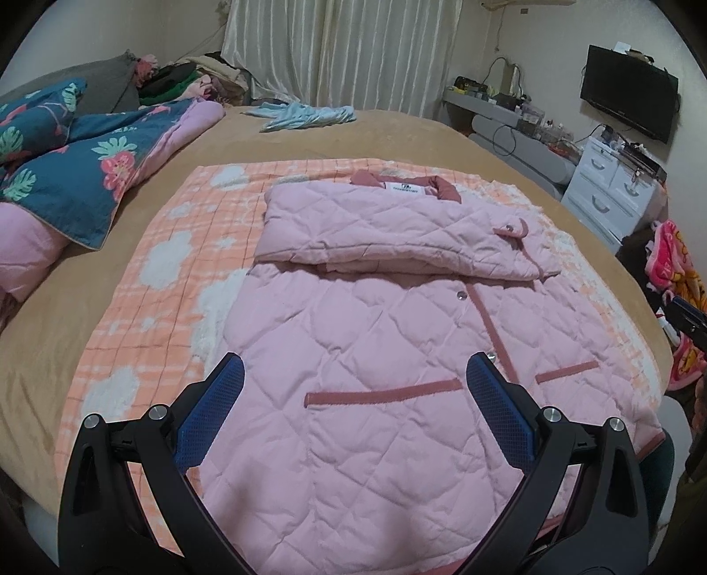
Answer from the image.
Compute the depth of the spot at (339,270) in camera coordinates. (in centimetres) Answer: 34 cm.
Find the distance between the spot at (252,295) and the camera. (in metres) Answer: 0.29 m.
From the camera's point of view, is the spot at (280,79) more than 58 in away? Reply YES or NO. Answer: YES.
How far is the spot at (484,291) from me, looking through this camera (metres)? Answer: 0.35 m.
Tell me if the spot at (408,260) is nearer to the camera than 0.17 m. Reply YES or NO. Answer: NO.
